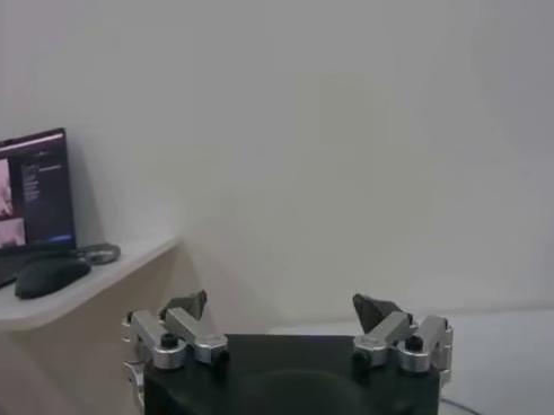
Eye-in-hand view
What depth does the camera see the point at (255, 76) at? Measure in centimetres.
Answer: 66.8cm
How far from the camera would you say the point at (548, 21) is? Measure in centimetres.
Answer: 55.6cm
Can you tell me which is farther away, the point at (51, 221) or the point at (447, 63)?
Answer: the point at (51, 221)
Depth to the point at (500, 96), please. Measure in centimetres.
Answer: 58.6cm
